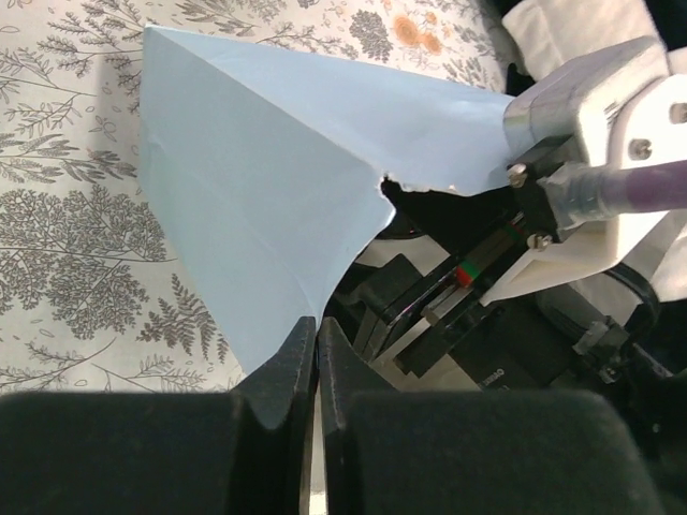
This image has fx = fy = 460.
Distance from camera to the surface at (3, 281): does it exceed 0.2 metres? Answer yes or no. yes
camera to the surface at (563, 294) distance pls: roughly 0.181 metres
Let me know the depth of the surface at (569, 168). roughly 0.111 metres
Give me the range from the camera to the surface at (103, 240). roughly 0.318 metres
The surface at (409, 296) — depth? roughly 0.150 metres
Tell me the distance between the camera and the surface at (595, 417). roughly 0.035 metres
